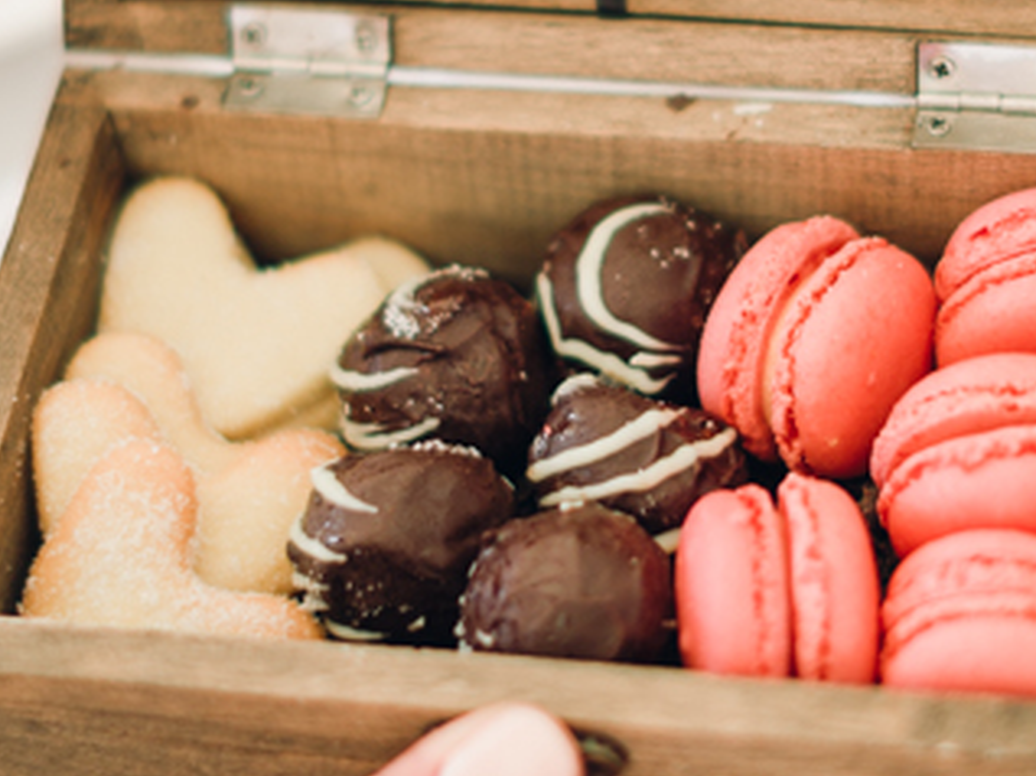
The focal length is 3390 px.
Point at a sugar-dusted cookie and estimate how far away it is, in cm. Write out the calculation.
Pixel: (242, 304)
Edges: (112, 249), (337, 347)
Span in the image = √((337 − 112)² + (347 − 249)²) = 245 px
True span ≈ 4.4 cm
Distance from the camera = focal length × true span / span in the image = 3390 × 4.4 / 245 = 60.9 cm
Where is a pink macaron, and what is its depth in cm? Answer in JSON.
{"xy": [1008, 409], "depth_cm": 53.8}
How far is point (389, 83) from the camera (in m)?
0.621
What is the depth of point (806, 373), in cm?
56.1
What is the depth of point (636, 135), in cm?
60.4
